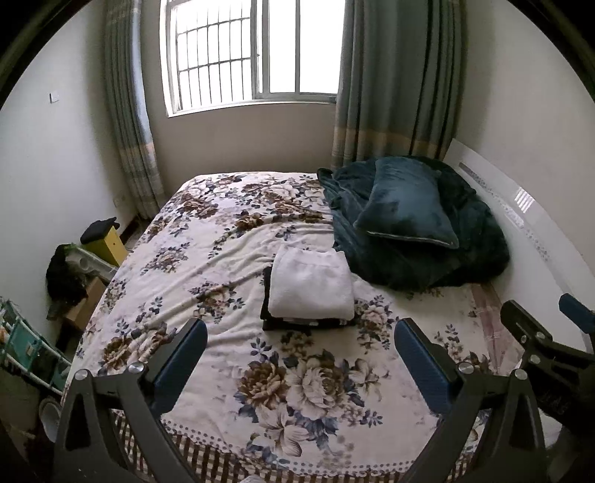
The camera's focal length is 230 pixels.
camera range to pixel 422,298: 79.2 cm
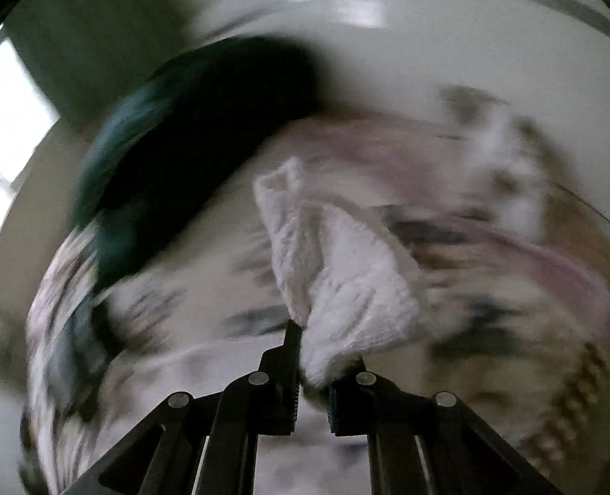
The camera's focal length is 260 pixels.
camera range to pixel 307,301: 11.0 cm
